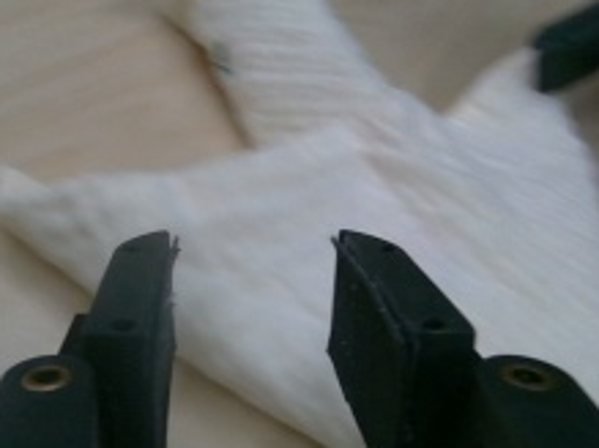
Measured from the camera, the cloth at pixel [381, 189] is 22cm away.
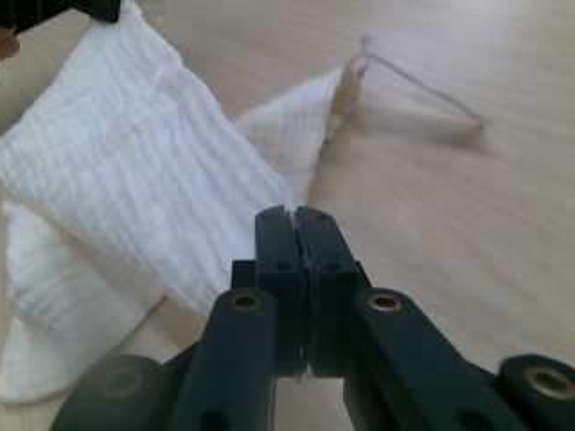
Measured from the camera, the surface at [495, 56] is 27cm away.
